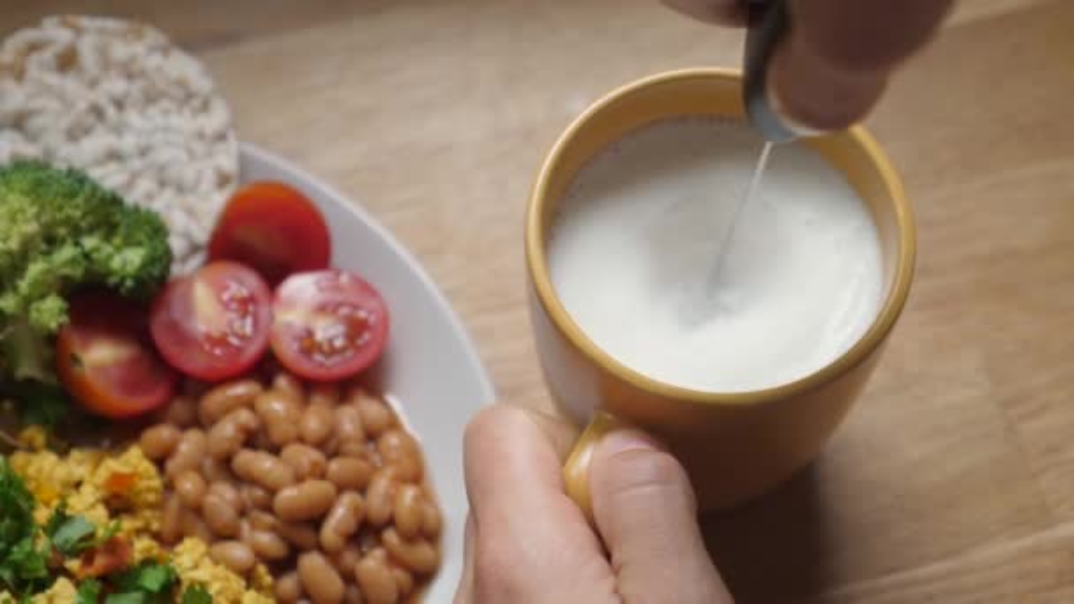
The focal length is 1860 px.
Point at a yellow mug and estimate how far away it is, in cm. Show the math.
Position in the image: (686, 415)
Edges: (682, 73), (725, 507)
Apparent size = sqrt((725 - 682)^2 + (507 - 73)^2) = 436 px
Real size ≈ 9.4 cm
Depth = focal length * real size / apparent size = 1860 * 9.4 / 436 = 40.1 cm
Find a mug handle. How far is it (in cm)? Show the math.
Position in the image: (583, 460)
Edges: (574, 504), (601, 412)
Apparent size = sqrt((601 - 574)^2 + (504 - 412)^2) = 96 px
Real size ≈ 2.0 cm
Depth = focal length * real size / apparent size = 1860 * 2.0 / 96 = 38.8 cm
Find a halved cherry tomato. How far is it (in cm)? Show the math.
Position in the image: (112, 357)
Edges: (76, 297), (143, 412)
Apparent size = sqrt((143 - 76)^2 + (412 - 297)^2) = 133 px
Real size ≈ 3.5 cm
Depth = focal length * real size / apparent size = 1860 * 3.5 / 133 = 48.9 cm
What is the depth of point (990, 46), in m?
0.536
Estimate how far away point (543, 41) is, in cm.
54.6
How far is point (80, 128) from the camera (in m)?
0.509
